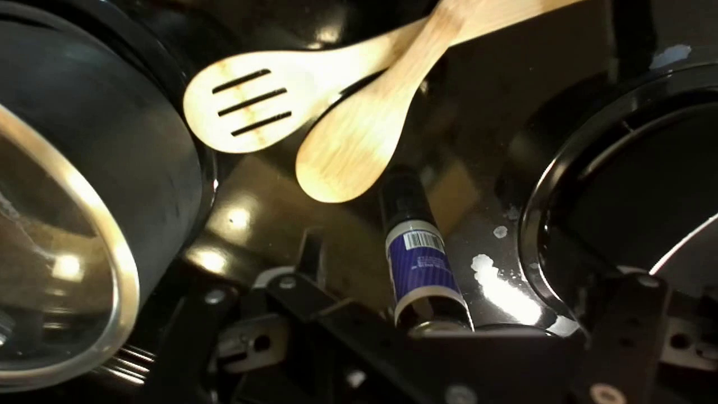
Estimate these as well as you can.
Q: What's the range from the camera to the upright bottle at (423, 264)?
A: 27.2 centimetres
Q: The point at (673, 347) — depth?
A: 11.3 centimetres
Q: The point at (271, 123) and the point at (548, 294): which is further from the camera?
A: the point at (548, 294)
